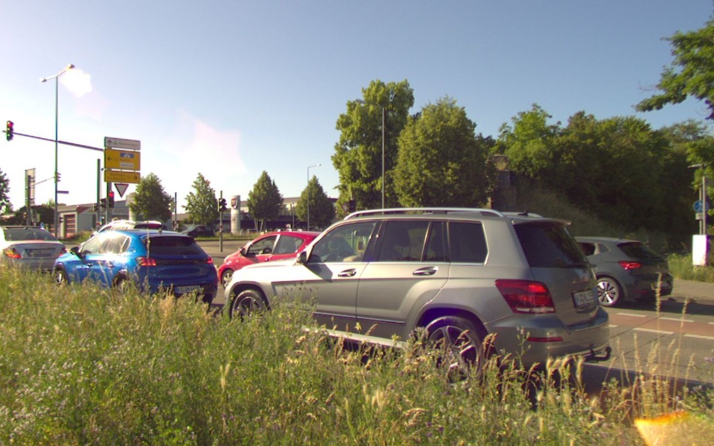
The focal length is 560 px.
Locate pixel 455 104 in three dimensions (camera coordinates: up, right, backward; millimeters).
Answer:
(5728, 4852, -28551)

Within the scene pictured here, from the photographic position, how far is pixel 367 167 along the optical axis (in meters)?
41.5

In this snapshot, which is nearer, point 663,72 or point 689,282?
point 689,282

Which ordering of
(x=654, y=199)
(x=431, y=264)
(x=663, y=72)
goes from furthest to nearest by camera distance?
(x=654, y=199)
(x=663, y=72)
(x=431, y=264)

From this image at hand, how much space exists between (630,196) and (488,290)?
43.2 meters

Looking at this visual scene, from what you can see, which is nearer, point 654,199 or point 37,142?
point 37,142

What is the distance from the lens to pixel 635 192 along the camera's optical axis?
139 feet

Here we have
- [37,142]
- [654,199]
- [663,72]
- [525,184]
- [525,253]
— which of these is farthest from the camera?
[654,199]

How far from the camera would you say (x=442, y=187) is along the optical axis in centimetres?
2668

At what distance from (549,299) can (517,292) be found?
271mm

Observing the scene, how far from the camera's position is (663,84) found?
64.9ft

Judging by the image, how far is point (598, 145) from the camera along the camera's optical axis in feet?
145

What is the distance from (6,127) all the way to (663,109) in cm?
2597

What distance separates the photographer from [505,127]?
45187mm

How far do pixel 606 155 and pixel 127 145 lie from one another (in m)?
34.0

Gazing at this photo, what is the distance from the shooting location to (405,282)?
5531mm

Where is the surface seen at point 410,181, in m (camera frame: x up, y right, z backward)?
(1.94, 2.47, -27.01)

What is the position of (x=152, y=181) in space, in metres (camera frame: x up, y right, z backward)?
(5.10, -25.76, -67.32)

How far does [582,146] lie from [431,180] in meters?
18.7

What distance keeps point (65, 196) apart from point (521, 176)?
103ft

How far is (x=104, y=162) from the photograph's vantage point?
88.1ft

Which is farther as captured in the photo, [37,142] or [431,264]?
[37,142]

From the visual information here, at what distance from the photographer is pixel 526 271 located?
16.0 feet
